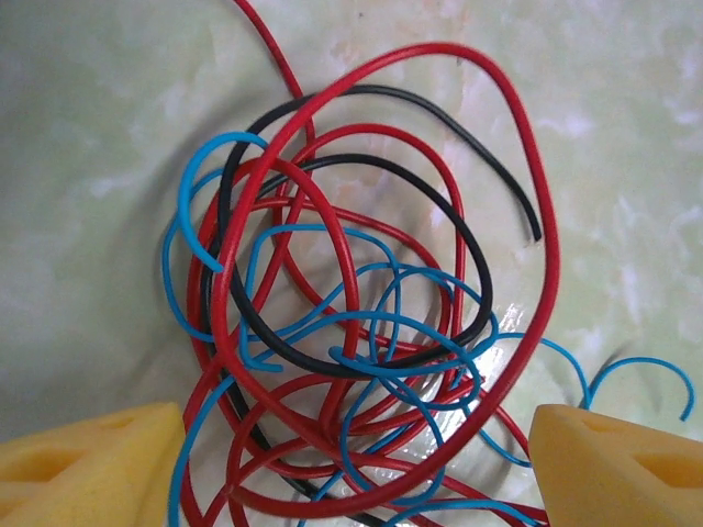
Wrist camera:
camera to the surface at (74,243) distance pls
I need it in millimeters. 125 mm
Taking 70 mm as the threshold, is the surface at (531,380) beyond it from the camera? yes
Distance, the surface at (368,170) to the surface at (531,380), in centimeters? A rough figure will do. 10 cm
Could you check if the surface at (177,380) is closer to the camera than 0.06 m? no
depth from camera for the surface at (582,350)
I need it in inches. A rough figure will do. 6 in
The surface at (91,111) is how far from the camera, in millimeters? 130 mm
